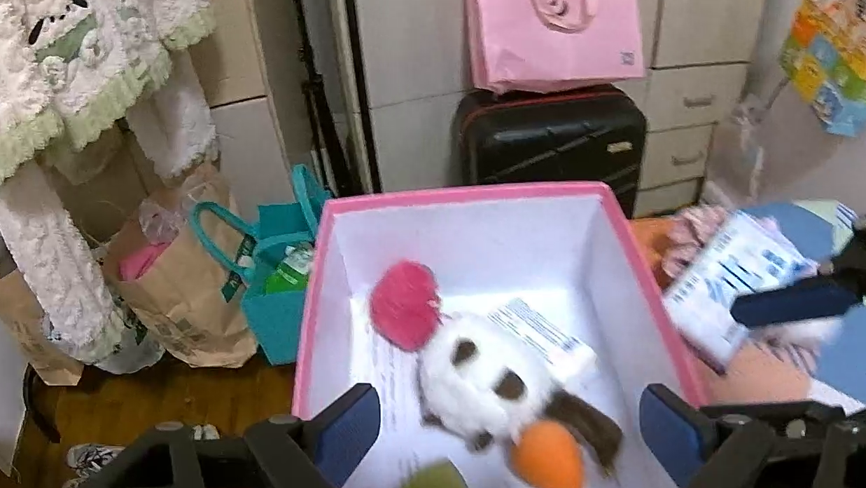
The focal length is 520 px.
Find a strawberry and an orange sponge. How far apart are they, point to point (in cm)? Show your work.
Strawberry: at (404, 306), depth ~ 37.6 cm
Orange sponge: at (547, 458), depth ~ 30.0 cm
Gap across the image ~ 13.1 cm
Depth gap = 37.6 - 30.0 = 7.6 cm
Distance = sqrt(gap across the image**2 + depth gap**2) = sqrt(13.1**2 + 7.6**2) = 15.1 cm
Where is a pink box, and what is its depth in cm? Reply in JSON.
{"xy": [460, 196], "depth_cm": 36.6}
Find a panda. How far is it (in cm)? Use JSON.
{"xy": [491, 374], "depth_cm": 30.4}
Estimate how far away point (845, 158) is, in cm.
100.5
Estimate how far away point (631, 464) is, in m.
0.326
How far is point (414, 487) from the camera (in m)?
0.287
